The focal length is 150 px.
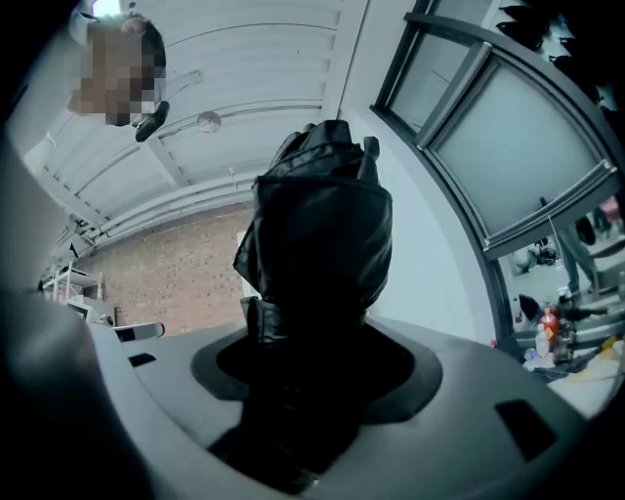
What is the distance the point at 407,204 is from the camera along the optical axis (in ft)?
2.786

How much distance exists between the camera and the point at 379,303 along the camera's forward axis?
131.3 centimetres

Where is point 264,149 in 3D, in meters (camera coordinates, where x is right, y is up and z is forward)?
(-0.646, 1.270, 1.678)

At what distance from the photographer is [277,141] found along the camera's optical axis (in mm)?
1621

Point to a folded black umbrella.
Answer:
(317, 226)

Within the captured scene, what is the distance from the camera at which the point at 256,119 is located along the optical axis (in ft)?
4.172

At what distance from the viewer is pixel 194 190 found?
1.416 meters

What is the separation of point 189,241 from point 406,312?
100.85 inches

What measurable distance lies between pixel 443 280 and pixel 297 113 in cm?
206.9

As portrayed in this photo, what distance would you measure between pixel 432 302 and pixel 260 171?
2028 mm

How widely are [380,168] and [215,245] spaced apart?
1.982m

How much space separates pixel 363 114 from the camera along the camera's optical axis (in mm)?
1040

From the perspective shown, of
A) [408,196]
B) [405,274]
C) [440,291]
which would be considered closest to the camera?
[440,291]

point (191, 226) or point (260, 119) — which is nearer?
point (260, 119)

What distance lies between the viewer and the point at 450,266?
62.0 cm

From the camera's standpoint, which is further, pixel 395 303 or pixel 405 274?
pixel 395 303

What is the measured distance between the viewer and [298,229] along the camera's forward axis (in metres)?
0.072

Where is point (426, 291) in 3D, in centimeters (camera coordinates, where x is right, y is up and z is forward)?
(73.8, -29.3, 80.6)
